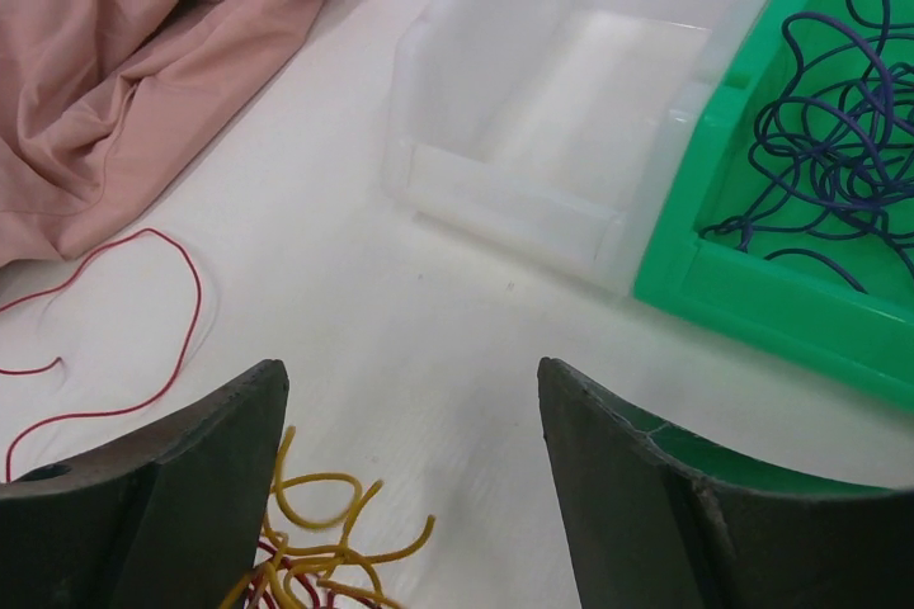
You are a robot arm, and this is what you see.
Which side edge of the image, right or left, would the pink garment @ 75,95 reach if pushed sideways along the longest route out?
Right.
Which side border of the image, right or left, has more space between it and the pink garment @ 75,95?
Right.
